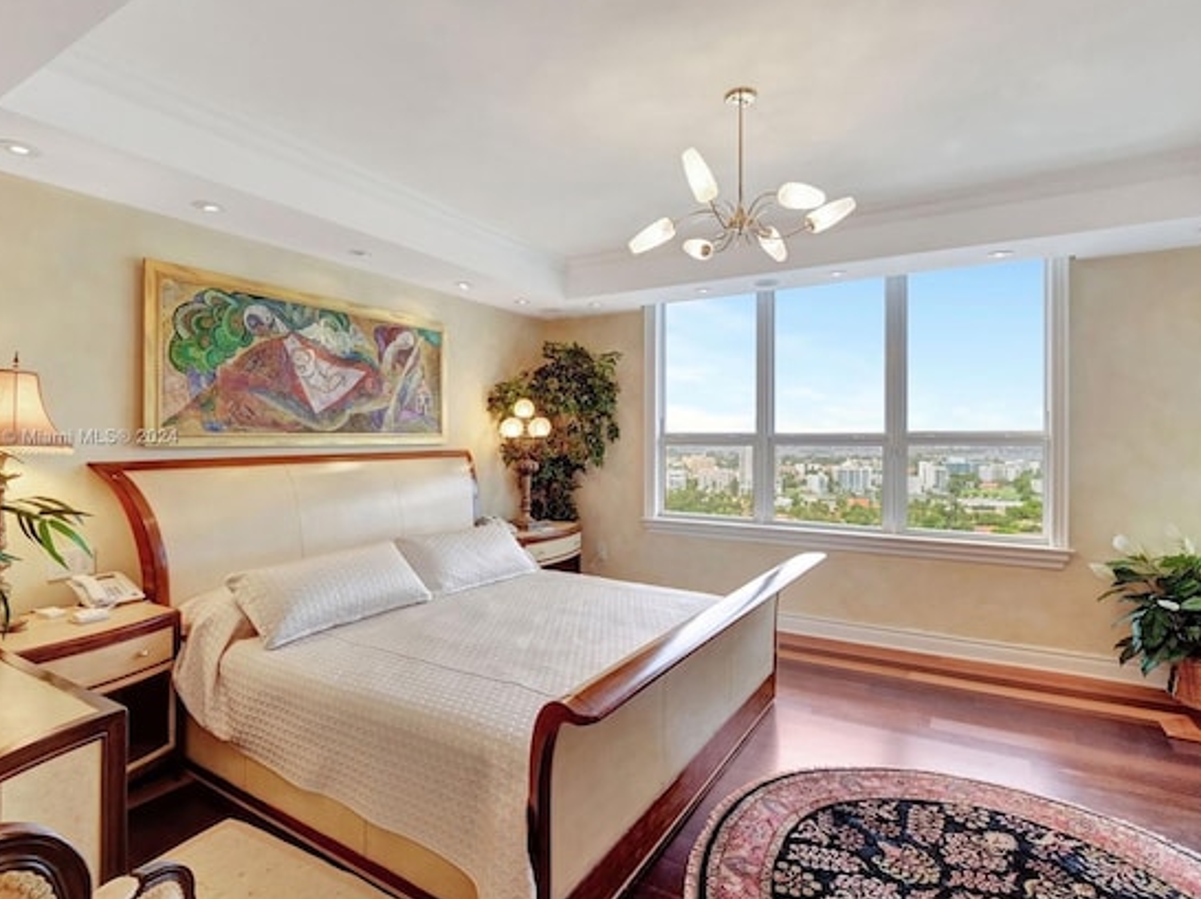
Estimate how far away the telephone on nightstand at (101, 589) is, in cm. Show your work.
Opposite edges: (73, 592), (140, 588)
Actual size ~ 26.8 cm
Size in pixels = sqrt((140 - 73)**2 + (592 - 588)**2) = 67 px
Focal length ~ 610 px
Distance from the camera = focal length * actual size / size in pixels = 610 * 26.8 / 67 = 244.0 cm
